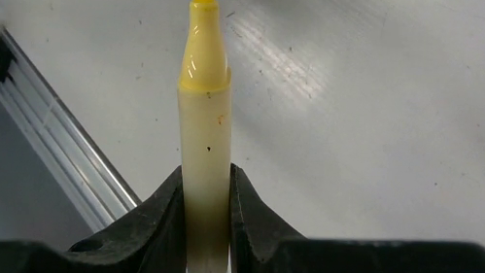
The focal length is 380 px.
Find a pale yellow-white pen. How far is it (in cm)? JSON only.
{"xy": [203, 87], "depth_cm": 10.2}
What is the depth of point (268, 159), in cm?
32.6
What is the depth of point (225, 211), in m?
0.125
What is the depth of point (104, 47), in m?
0.417
